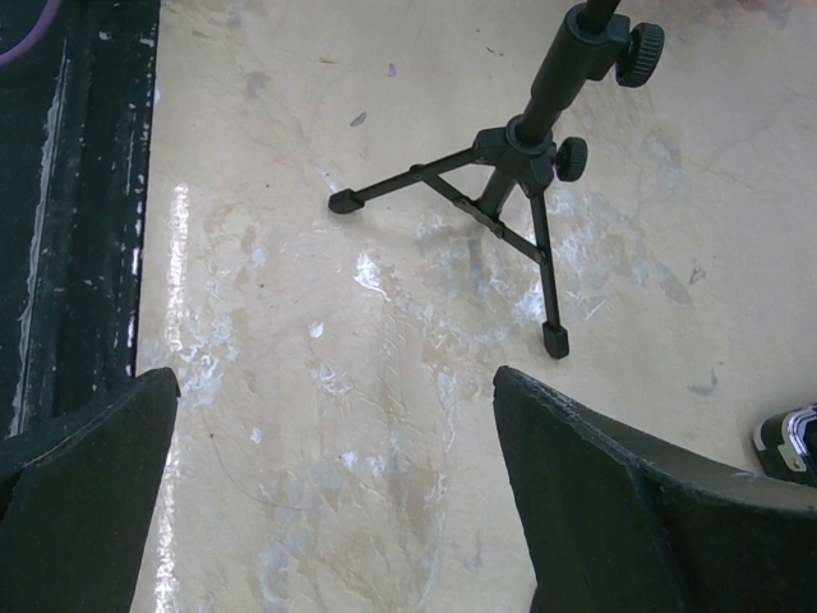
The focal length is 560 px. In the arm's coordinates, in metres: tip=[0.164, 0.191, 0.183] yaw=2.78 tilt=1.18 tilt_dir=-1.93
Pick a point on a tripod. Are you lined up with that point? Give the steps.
Tripod: at (596, 45)
Going straight down, the gripper lands at: (333, 472)
Offset right in the picture ≈ 0.094 m
Offset up in the picture ≈ 0.131 m
Picture right, in the arm's axes = (cos(yaw), sin(yaw)) = (cos(2.78), sin(2.78)) = (-0.935, 0.354)
Picture up, in the arm's axes = (-sin(yaw), cos(yaw)) = (-0.354, -0.935)
Move = offset right × picture right + offset up × picture up = 0.094 × (-0.935, 0.354) + 0.131 × (-0.354, -0.935) = (-0.134, -0.089) m
Goal = tip + move = (0.164, 0.191) + (-0.134, -0.089) = (0.030, 0.102) m
Length of the move = √((-0.134)² + (-0.089)²) = 0.161 m
Lined up (within 0.02 m)? 0.161 ≥ 0.02, so no
